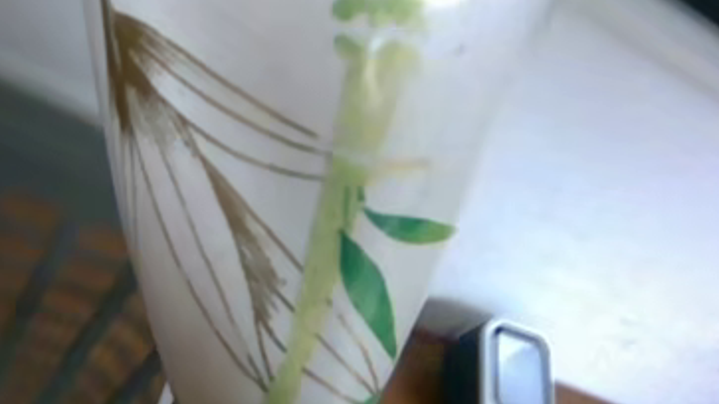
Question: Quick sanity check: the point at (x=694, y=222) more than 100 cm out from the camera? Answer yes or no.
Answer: no

